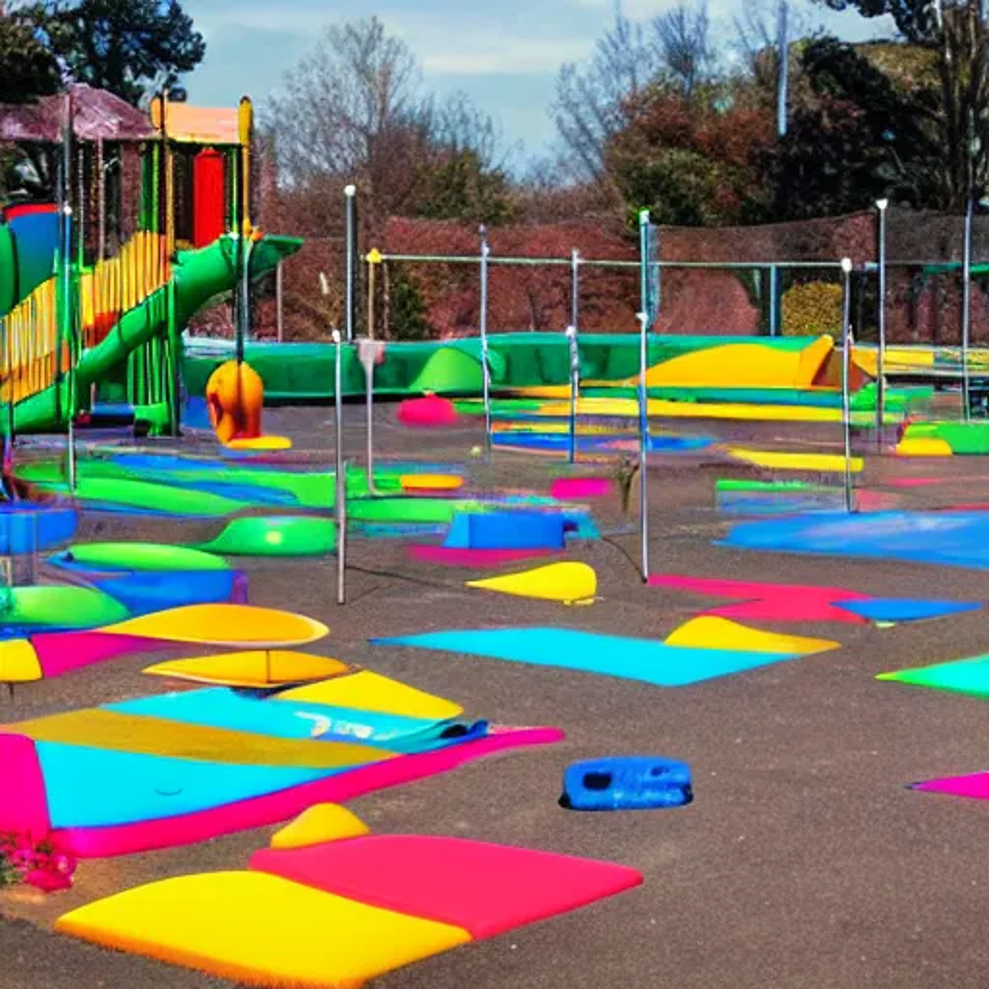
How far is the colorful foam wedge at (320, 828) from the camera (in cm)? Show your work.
Edges: (269, 847), (370, 828)
Real size ≈ 27.0 cm
Size in the image = √((370 − 269)² + (847 − 828)²) = 103 px
Focal length ≈ 2080 px
Distance from the camera = focal length × real size ÷ size in the image = 2080 × 27.0 ÷ 103 = 545.2 cm
